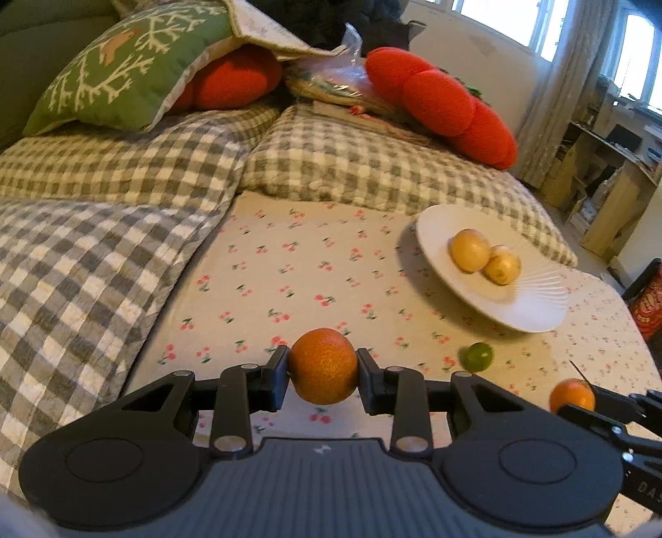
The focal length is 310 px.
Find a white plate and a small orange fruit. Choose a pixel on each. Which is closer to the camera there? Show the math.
White plate: at (534, 303), depth ≈ 30.5 cm
Small orange fruit: at (322, 357), depth ≈ 12.9 cm
Compare the depths: 12.9 < 30.5
Closer: small orange fruit
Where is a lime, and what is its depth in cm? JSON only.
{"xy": [476, 359], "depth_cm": 24.4}
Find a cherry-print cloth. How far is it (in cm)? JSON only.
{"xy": [284, 270], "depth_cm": 30.3}
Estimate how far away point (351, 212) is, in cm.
39.2
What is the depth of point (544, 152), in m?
1.737
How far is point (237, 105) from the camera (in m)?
0.464
